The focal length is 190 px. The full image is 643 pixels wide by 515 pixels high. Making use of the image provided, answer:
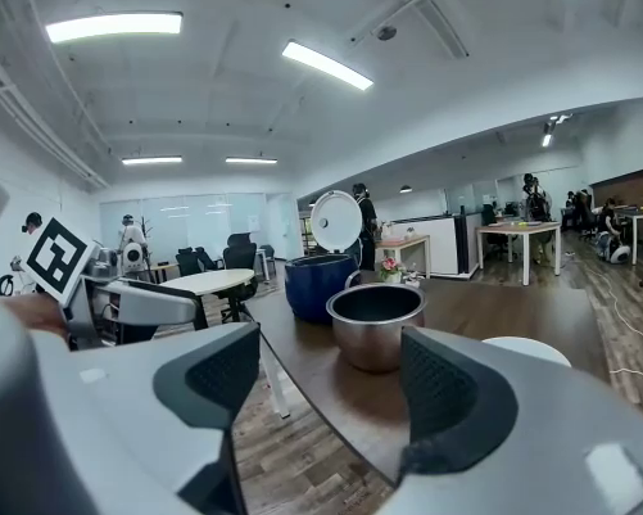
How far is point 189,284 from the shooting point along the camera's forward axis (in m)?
1.517

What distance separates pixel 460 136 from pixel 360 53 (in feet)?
6.324

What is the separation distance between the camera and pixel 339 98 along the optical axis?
10.205 feet

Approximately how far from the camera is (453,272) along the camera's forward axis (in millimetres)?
2624

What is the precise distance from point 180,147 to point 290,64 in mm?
3537

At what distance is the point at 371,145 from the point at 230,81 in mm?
2869

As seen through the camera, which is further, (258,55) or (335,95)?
(335,95)

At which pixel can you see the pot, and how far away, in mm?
[375,324], 343 mm

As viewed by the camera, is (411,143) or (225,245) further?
(225,245)

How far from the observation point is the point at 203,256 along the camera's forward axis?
14.324 feet

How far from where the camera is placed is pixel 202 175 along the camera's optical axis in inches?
174.97

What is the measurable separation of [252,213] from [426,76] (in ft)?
17.087

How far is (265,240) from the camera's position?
5.621 metres

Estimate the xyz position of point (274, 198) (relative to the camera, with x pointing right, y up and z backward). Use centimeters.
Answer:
(-147.9, 179.9, -571.7)

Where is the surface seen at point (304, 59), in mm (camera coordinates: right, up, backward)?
(-189, 1931, -1342)

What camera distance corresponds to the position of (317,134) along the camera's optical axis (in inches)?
173.45

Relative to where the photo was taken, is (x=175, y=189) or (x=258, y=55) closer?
(x=258, y=55)

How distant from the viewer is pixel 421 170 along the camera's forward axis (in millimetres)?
5236
